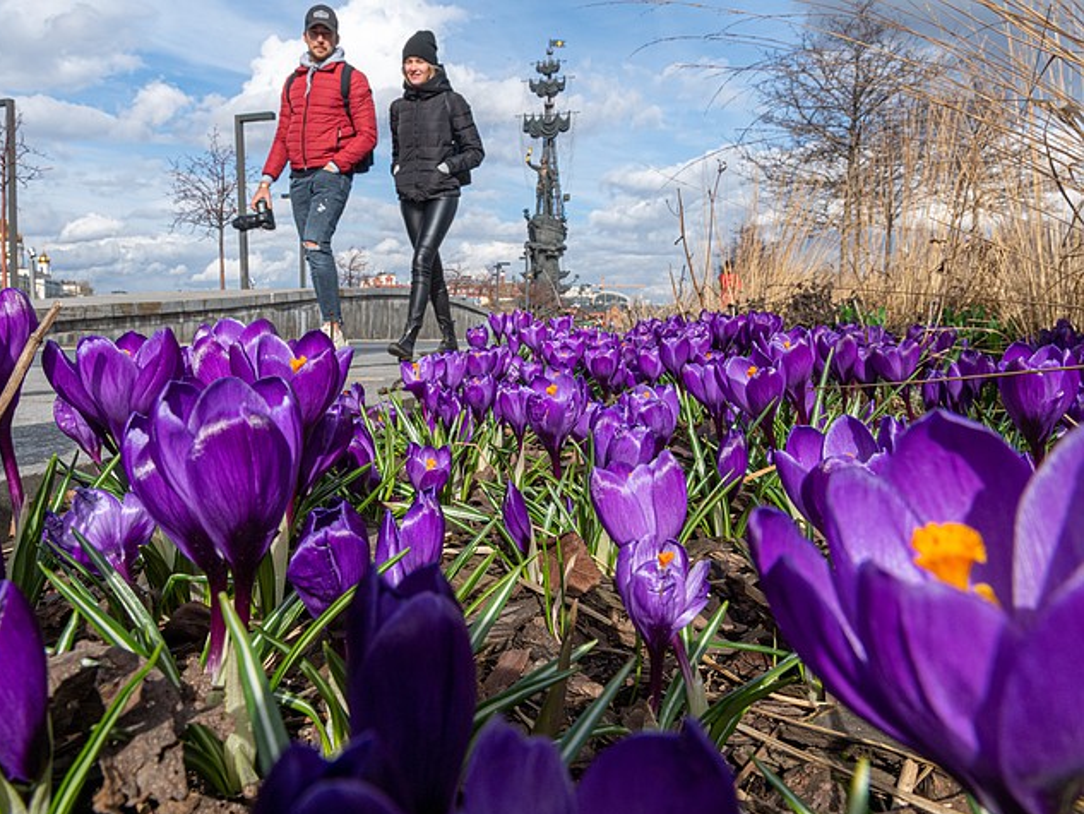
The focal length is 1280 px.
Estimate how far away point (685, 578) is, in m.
0.457
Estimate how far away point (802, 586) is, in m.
0.371
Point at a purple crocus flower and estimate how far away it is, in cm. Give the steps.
Pixel: (218, 477)
Opposite edges: (214, 669), (218, 381)
Apparent size = sqrt((218 - 214)^2 + (669 - 381)^2) = 288 px
Actual size: about 9.4 cm
Distance = focal length * actual size / apparent size = 1280 * 9.4 / 288 = 41.8 cm
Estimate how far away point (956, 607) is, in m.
0.362
